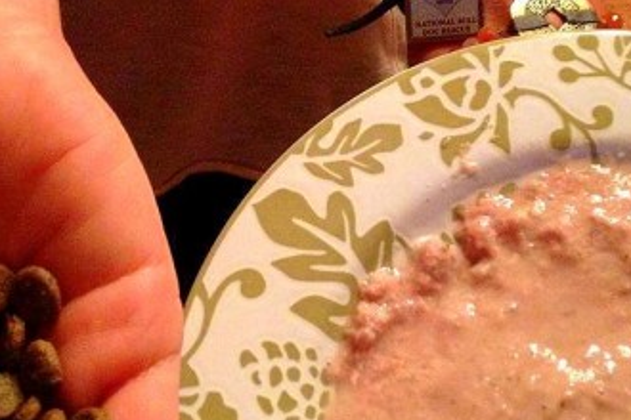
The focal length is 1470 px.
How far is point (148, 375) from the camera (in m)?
0.28
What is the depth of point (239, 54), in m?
0.40
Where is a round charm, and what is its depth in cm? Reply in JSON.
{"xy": [551, 8], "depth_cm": 35.4}
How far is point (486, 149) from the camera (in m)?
0.33
